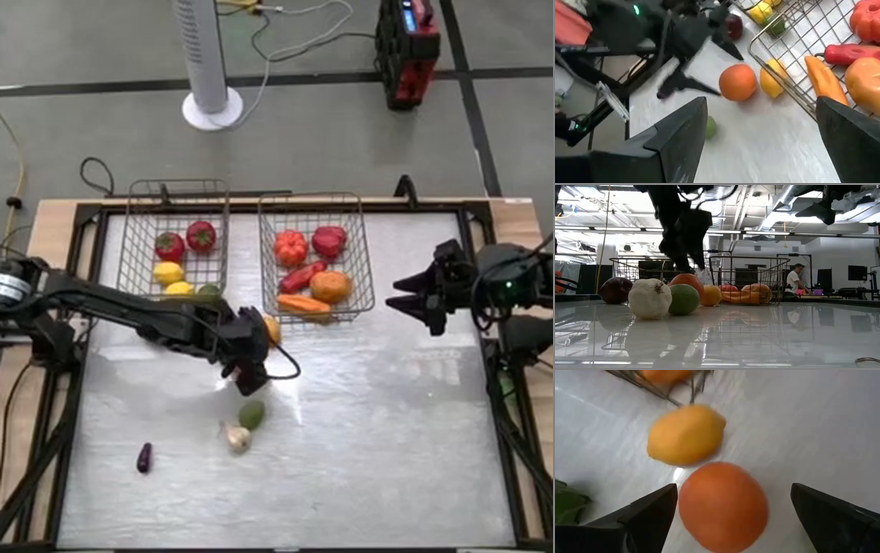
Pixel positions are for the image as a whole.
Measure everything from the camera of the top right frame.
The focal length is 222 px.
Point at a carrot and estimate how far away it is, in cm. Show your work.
Location: (825, 82)
Edges: (814, 87), (835, 76)
Span in pixels = sqrt((835 - 814)^2 + (87 - 76)^2) = 24 px
True span ≈ 3.7 cm
Depth = focal length * true span / span in pixels = 222 * 3.7 / 24 = 34.2 cm
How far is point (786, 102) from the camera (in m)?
0.41
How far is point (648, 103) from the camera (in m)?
0.67
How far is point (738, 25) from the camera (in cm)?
56.6
